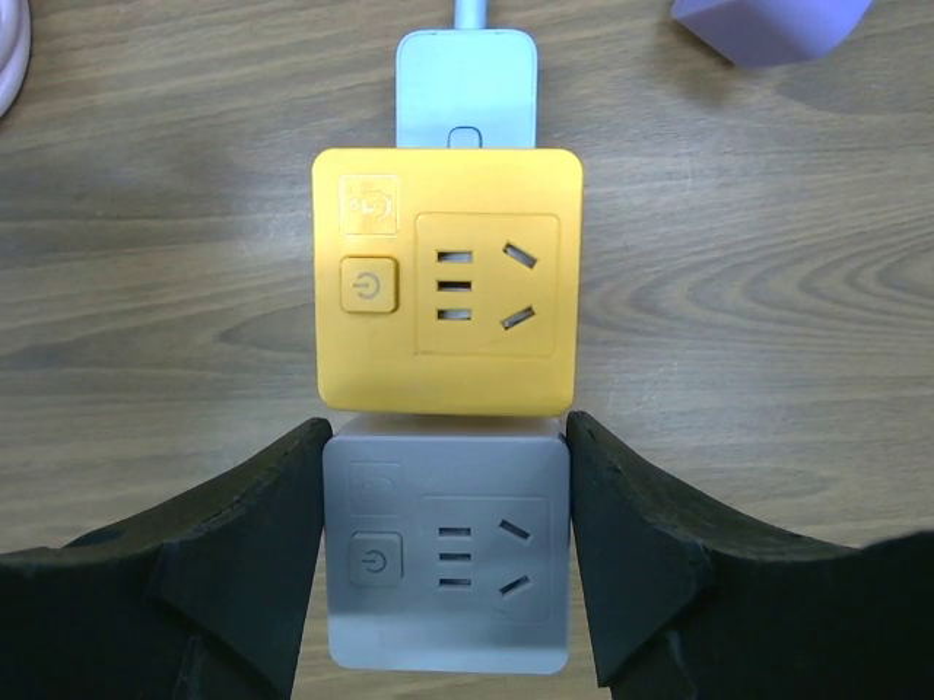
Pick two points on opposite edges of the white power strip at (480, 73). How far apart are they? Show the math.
Actual size ≈ 4.3 cm
Endpoints: (396, 73), (537, 73)
Size in the image = 537 - 396 = 141 px
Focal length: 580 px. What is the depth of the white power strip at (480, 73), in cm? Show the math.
Distance = focal length · actual size / size in the image = 580 · 4.3 / 141 = 17.7 cm
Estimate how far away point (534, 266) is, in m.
0.123
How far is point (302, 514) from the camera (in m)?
0.122
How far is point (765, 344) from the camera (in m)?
0.208
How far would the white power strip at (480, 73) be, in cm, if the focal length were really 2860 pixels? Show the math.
Distance = focal length · actual size / size in the image = 2860 · 4.3 / 141 = 87.2 cm
